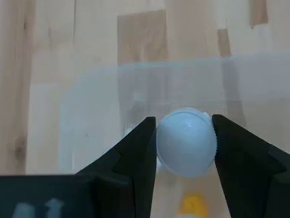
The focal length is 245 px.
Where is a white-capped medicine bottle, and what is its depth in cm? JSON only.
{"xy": [186, 143], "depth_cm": 9.7}
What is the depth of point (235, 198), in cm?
7.9
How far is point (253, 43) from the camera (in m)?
0.205
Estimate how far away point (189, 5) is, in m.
0.222
